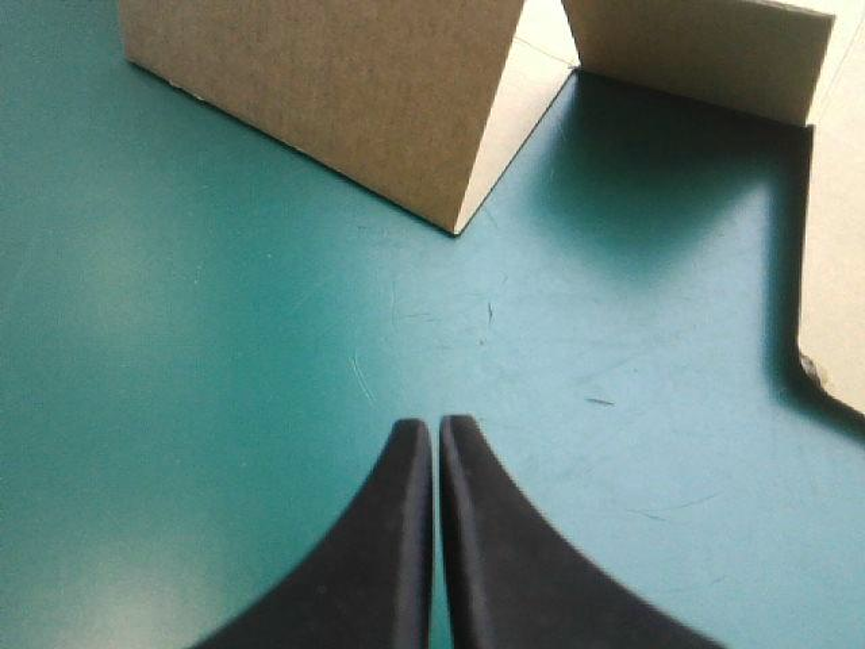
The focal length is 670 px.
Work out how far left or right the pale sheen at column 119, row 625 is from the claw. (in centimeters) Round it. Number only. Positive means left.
+10
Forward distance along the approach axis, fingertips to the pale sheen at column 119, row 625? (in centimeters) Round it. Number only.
6
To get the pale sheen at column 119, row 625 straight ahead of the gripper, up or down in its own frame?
down
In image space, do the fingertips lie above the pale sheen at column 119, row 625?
yes
